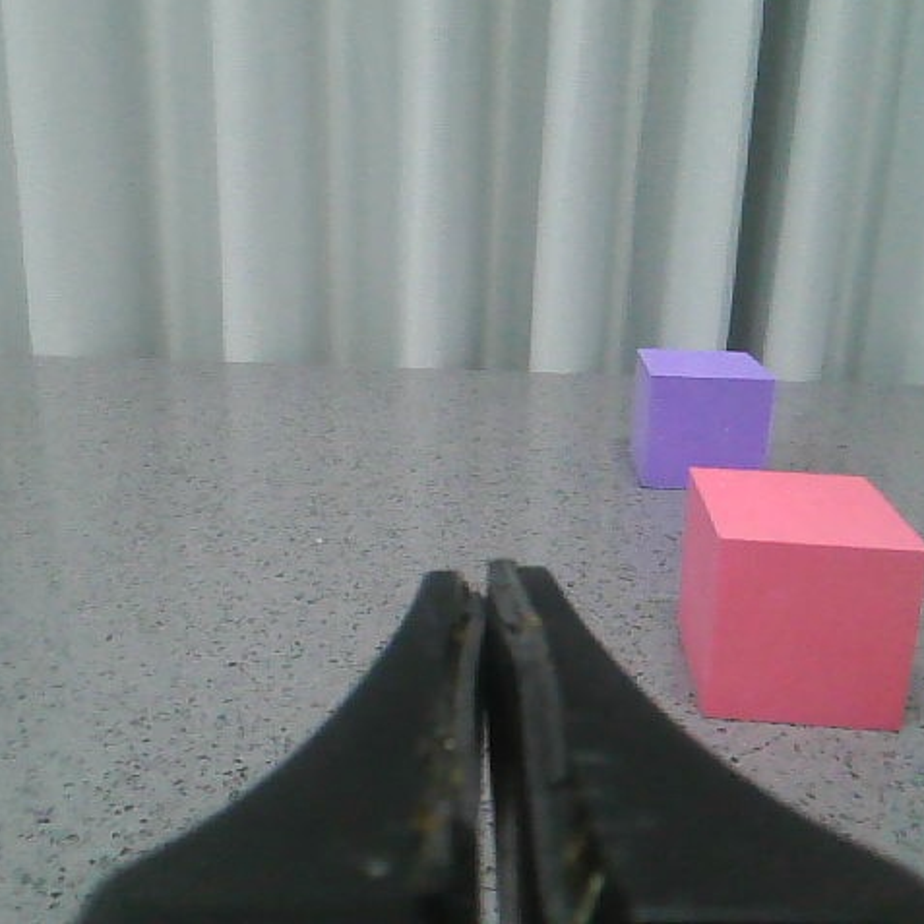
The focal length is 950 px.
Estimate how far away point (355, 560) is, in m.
0.40
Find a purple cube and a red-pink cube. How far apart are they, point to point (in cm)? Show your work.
Purple cube: pixel (702, 405), depth ≈ 47.1 cm
Red-pink cube: pixel (804, 570), depth ≈ 27.9 cm
Offset in the image plane ≈ 5.2 cm
Depth offset = 47.1 - 27.9 = 19.2 cm
Straight-line distance = √(offset in the image plane² + depth offset²) = √(5.2² + 19.2²) = 19.9 cm
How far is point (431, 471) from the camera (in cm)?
50.0
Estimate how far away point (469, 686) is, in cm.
9.5
